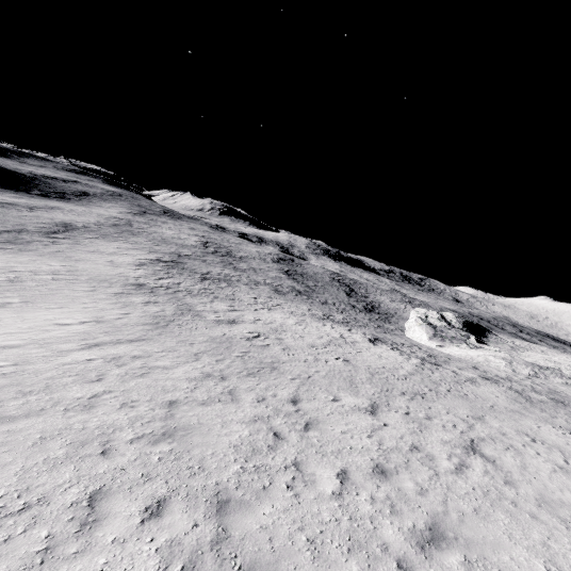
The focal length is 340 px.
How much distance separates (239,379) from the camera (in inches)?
500

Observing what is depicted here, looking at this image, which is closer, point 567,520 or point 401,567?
point 401,567

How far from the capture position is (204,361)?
14153mm

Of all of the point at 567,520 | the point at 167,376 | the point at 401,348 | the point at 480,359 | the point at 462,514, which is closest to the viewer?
the point at 462,514

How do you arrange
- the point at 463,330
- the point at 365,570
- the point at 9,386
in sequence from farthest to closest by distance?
the point at 463,330 > the point at 9,386 > the point at 365,570

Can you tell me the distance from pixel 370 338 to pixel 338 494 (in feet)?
89.2

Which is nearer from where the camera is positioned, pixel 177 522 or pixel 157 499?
pixel 177 522

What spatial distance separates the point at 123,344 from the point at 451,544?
43.7 ft

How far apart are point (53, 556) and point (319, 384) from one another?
10.6 m

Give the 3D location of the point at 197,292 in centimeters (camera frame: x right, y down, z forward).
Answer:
(-957, 85, 3656)

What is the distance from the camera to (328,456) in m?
8.42

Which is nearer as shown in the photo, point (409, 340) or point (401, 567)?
point (401, 567)

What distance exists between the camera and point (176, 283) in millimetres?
38944

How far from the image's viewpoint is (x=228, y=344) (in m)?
17.9

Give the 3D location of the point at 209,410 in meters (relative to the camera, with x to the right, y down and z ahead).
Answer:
(-2.20, 3.63, 9.65)

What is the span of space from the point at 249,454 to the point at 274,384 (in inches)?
203

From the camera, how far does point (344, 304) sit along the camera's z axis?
64254mm

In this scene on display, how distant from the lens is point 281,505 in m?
6.32

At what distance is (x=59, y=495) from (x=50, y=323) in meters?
14.0

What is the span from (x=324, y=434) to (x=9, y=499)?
279 inches

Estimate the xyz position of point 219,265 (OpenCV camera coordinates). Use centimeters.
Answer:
(-1210, -345, 6215)

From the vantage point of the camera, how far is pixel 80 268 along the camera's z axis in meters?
35.8

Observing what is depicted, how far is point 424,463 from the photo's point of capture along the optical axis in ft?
29.6
